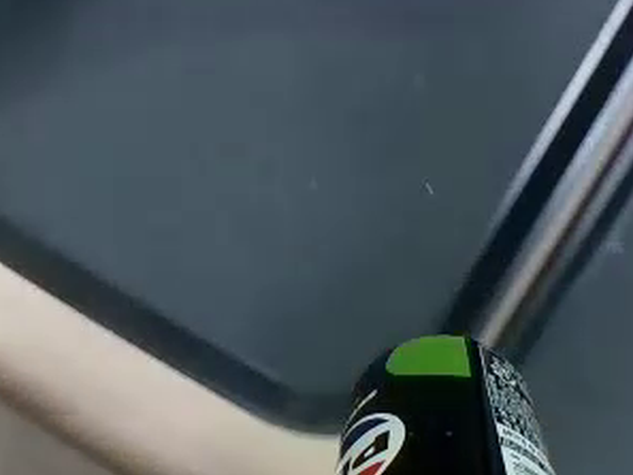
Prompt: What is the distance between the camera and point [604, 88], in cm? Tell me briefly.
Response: Estimated at 26.6 centimetres.

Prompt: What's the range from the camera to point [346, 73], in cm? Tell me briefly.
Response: Around 28.1 centimetres.

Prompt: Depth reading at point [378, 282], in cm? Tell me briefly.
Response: Close to 29.0 centimetres.

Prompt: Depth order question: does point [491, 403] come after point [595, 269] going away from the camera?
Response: No

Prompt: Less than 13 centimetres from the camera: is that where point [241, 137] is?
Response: No

